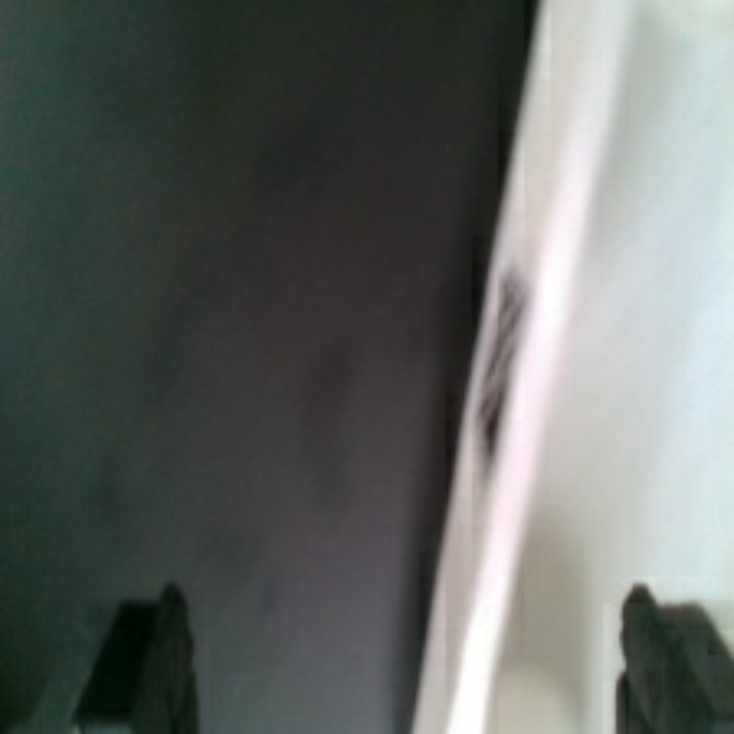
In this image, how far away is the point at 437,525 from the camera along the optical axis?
0.124 meters

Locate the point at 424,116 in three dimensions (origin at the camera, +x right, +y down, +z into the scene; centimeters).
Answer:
(1.1, -2.8, 10.7)

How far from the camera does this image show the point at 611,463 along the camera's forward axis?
11.9 cm

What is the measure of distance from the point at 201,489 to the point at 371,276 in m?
0.050

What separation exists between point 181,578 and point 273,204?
0.188 feet

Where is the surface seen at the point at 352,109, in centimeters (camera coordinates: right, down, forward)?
(-0.4, -2.9, 10.8)

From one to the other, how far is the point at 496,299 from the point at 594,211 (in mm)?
23

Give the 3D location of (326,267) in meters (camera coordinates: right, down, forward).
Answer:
(-0.010, -0.012, 0.114)

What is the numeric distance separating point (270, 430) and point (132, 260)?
0.037 m

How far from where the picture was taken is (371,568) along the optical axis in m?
0.127

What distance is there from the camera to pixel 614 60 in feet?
0.344

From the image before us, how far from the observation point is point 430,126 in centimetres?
10.7

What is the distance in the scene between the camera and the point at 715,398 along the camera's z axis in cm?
11.5

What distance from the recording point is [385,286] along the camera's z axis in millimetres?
114

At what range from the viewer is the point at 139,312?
0.119 metres

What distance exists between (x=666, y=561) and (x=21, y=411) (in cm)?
15.4

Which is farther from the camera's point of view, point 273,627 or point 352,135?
point 273,627

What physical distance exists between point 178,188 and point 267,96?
0.076ft

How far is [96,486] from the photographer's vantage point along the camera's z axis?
12.5 cm
